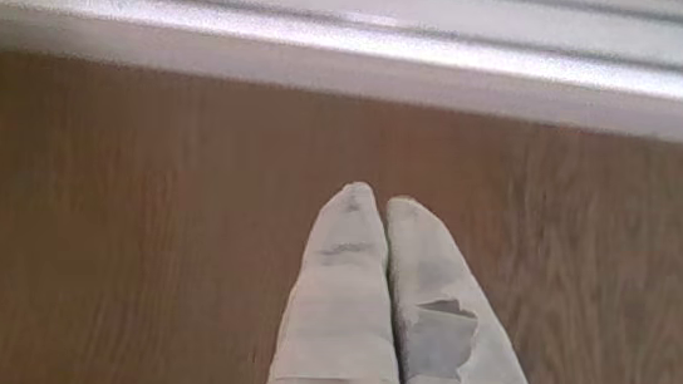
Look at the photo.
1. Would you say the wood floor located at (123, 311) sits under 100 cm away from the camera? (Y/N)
Y.
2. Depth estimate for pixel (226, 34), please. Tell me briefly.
Pixel (226, 34) appears at a camera distance of 61.7 cm.
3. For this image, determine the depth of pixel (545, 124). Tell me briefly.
In this image, the depth of pixel (545, 124) is roughly 68.8 cm.
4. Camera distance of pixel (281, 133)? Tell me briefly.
Pixel (281, 133) sits 66.9 cm from the camera.
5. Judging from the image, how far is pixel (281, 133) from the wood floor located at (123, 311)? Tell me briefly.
The Euclidean distance from pixel (281, 133) to the wood floor located at (123, 311) measures 19.3 cm.
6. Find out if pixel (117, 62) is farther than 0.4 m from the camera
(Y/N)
Y.
